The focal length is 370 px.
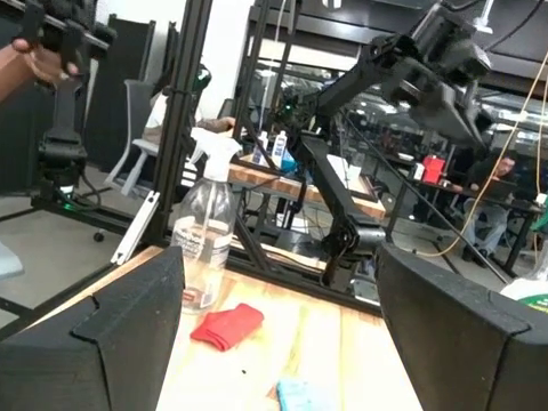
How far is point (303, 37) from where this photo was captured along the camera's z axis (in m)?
4.521

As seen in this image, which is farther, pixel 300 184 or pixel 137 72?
pixel 137 72

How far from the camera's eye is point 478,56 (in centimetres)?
51.0

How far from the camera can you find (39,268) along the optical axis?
2.008 metres

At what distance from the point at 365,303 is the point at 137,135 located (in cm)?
185.4

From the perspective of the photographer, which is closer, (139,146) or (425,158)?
(139,146)

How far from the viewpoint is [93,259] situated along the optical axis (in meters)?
2.287

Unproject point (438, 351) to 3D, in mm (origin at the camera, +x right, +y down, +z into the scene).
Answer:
(34, 30, 79)

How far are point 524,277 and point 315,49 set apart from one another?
445.8 cm

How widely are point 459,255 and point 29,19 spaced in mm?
4576

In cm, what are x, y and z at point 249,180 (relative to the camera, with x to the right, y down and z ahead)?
(-11.6, -11.4, 172.1)

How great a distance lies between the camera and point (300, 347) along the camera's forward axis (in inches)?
20.58

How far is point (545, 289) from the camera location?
504 mm

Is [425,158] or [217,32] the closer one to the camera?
[217,32]

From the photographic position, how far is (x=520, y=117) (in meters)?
4.227

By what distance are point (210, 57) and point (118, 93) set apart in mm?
985

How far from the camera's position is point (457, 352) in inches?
2.88

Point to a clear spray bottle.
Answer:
(202,234)
